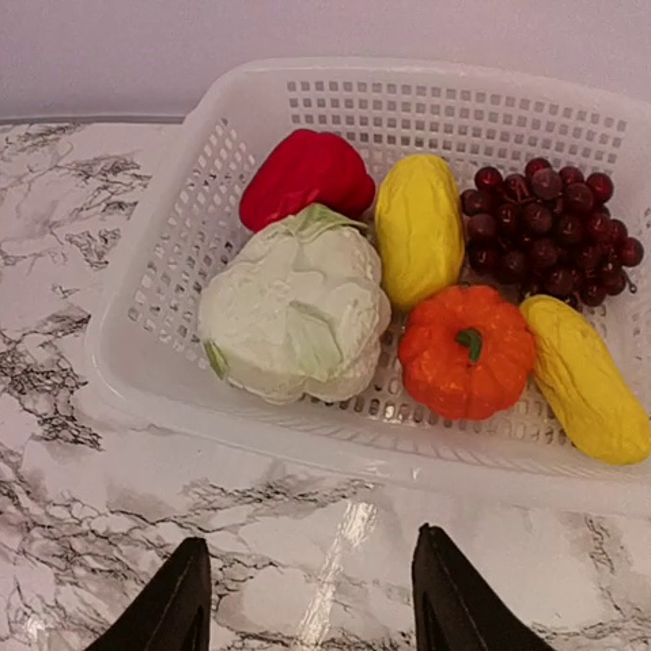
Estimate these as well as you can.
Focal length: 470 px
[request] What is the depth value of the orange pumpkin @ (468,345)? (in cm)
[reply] 23.8 cm
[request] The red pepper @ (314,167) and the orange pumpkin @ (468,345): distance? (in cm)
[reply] 15.0 cm
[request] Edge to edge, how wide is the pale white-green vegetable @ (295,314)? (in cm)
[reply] 10.6 cm
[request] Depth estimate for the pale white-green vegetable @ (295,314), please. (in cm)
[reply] 23.7 cm
